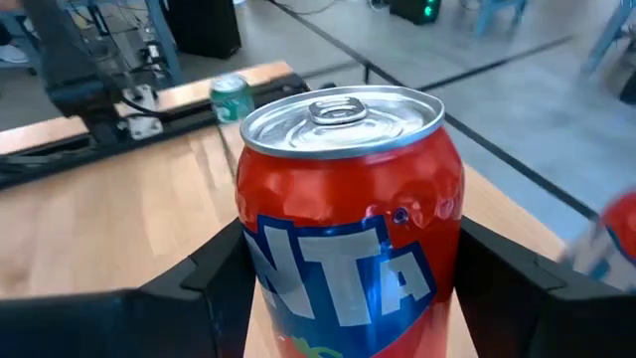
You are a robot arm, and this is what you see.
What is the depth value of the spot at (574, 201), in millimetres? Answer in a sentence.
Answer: From the lens, the spot at (574, 201) is about 1450 mm away.
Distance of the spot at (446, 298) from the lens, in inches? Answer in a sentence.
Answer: The range from the camera to the spot at (446, 298) is 3 in.
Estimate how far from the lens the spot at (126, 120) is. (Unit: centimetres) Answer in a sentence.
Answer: In camera coordinates, the spot at (126, 120) has a depth of 56 cm.
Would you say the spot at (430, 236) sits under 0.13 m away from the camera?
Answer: Yes.
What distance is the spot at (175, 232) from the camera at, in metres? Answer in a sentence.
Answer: The estimated depth of the spot at (175, 232) from the camera is 0.45 m.
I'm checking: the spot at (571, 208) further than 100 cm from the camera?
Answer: Yes.
